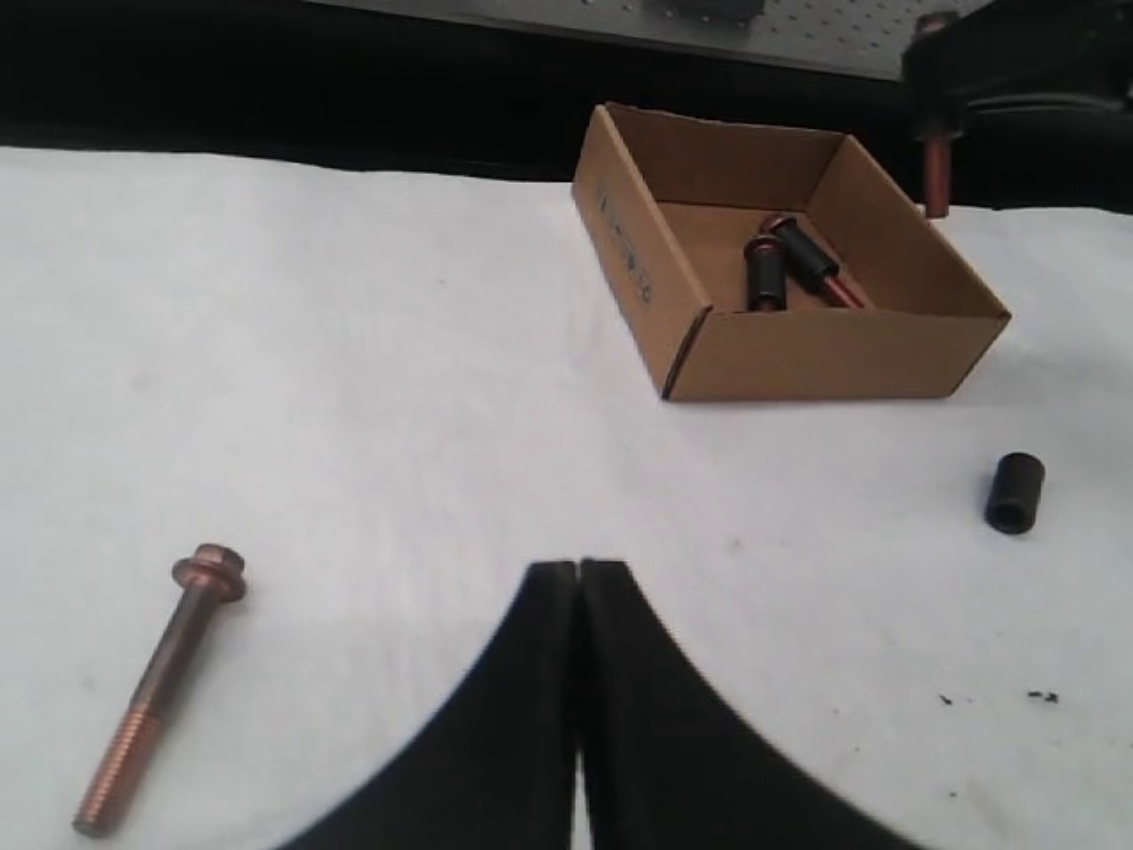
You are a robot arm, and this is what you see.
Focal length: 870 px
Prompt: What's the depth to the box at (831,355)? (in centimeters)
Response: About 36.9 centimeters

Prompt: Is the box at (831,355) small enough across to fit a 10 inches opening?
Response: Yes

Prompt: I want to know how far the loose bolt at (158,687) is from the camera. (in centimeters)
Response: About 22.7 centimeters

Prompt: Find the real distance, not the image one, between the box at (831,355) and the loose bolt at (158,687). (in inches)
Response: About 10.8 inches

